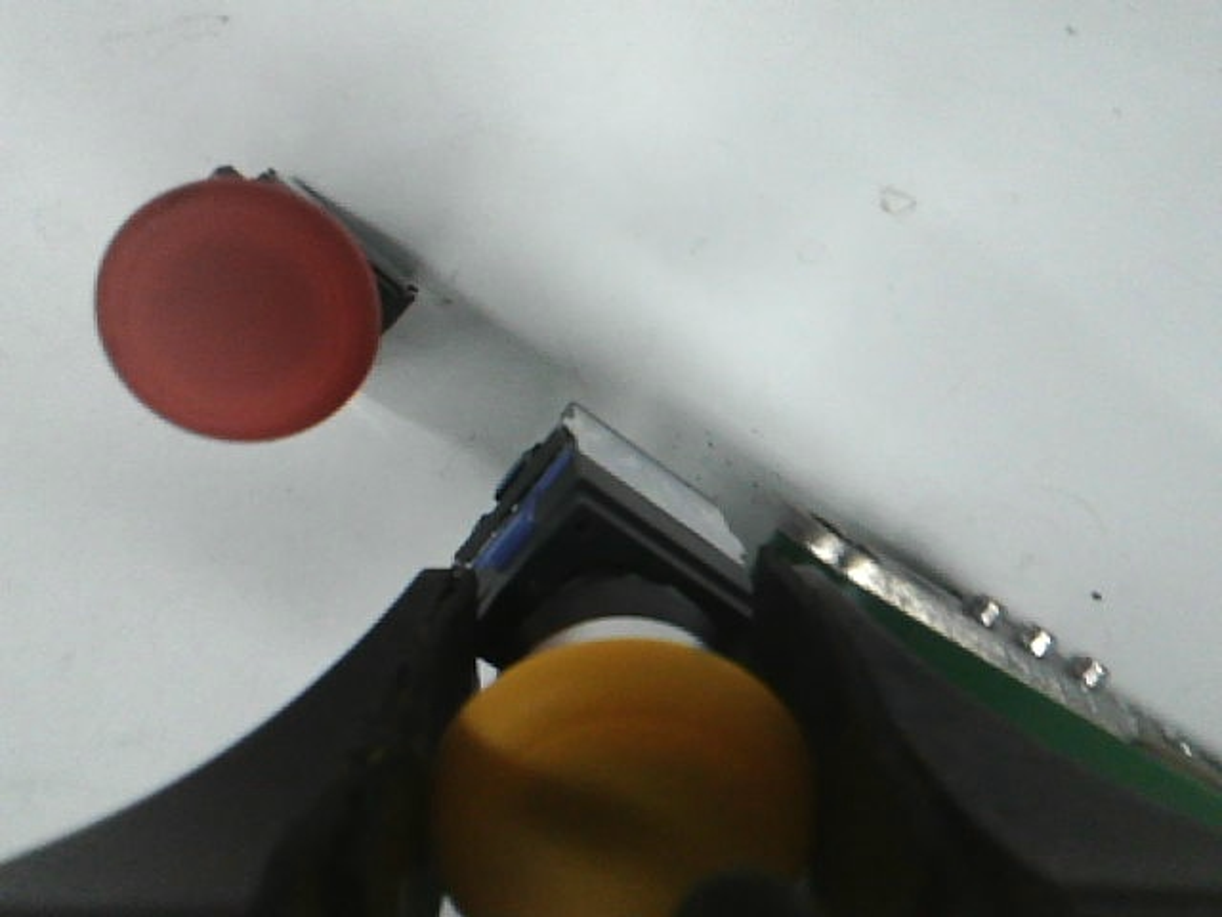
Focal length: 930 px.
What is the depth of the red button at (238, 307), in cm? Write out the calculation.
Actual size ≈ 3.6 cm
Edge pixels: (238, 178), (238, 438)
Apparent size = 438 − 178 = 260 px
Depth = focal length × actual size ÷ apparent size = 930 × 3.6 ÷ 260 = 12.9 cm
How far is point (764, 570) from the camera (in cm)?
12.9
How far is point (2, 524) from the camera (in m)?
0.202
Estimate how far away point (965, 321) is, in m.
0.230
